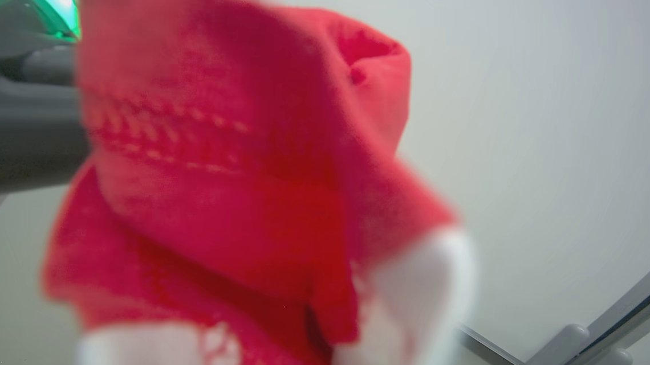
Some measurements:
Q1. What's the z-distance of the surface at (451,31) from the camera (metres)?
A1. Approx. 0.502 metres

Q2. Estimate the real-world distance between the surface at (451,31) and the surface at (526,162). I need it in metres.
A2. Approx. 0.277 metres

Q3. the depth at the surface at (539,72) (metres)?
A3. Approx. 0.451 metres

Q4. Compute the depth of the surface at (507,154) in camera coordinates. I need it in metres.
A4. Approx. 0.515 metres

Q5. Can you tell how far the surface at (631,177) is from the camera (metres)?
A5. Approx. 0.426 metres

